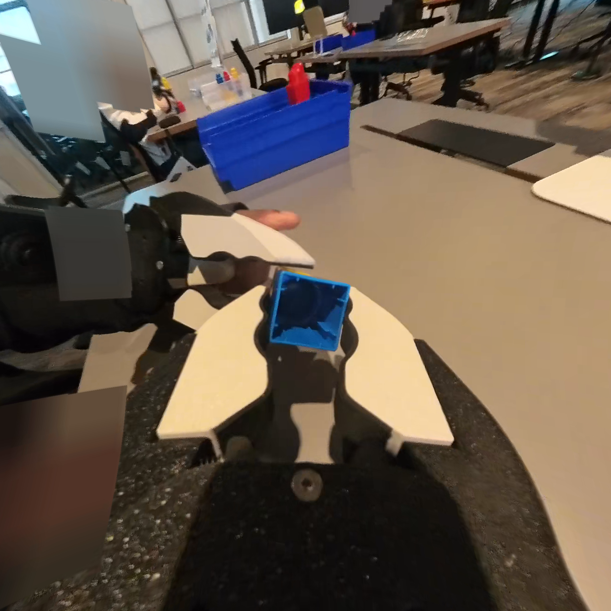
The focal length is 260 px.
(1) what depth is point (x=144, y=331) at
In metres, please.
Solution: The camera is 0.308 m from point (x=144, y=331).
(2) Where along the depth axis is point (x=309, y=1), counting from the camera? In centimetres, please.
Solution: Roughly 267.6 cm from the viewpoint.
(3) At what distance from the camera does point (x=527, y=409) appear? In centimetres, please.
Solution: That's 17.1 cm.
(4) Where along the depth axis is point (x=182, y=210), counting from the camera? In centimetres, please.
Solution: It's about 16.8 cm away.
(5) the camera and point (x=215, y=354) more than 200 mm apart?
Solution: No
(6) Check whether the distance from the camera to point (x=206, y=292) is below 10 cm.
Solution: No
